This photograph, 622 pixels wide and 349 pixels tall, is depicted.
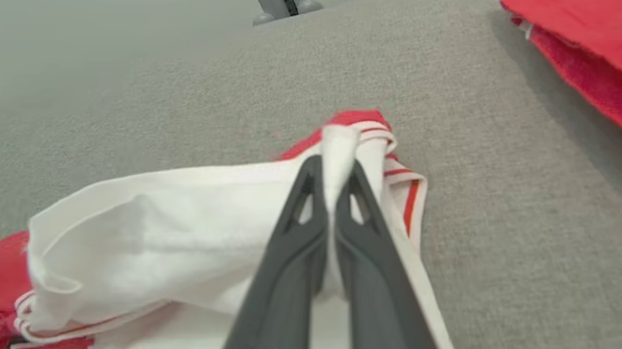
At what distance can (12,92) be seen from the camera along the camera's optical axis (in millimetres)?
809

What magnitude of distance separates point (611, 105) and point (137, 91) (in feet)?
1.081

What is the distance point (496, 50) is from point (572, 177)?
0.100m

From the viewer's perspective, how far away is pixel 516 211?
0.550 ft

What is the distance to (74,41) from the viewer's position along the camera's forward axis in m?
0.727

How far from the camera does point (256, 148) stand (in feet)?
0.807

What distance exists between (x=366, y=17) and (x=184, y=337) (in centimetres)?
26.1

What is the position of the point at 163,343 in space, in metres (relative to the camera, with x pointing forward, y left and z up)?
(0.159, 0.052, -0.060)

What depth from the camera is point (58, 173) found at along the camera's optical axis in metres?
0.299

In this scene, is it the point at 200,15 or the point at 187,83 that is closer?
the point at 187,83

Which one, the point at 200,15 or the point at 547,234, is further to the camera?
the point at 200,15

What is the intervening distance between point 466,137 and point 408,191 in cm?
4.2

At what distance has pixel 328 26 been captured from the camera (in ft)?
1.102

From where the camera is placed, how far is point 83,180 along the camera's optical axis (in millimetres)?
281

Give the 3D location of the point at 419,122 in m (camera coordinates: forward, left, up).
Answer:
(0.217, -0.056, 0.027)

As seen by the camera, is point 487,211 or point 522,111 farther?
point 522,111

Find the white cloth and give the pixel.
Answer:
[163,246]

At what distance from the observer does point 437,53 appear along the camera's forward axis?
253 millimetres
